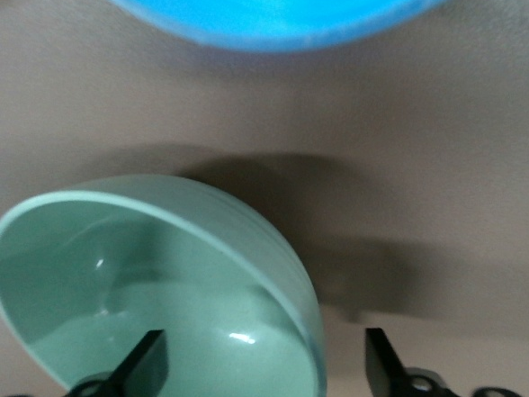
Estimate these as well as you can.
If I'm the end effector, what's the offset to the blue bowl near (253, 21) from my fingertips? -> Left by 0.3 cm; up by 13.0 cm; back by 2.6 cm
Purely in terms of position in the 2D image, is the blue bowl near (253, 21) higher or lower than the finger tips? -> Higher
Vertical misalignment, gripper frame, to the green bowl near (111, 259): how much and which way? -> Up by 3.1 cm
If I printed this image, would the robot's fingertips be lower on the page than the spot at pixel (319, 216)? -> Yes
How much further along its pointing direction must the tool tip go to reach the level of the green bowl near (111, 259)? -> 1.7 cm
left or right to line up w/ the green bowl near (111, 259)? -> Left
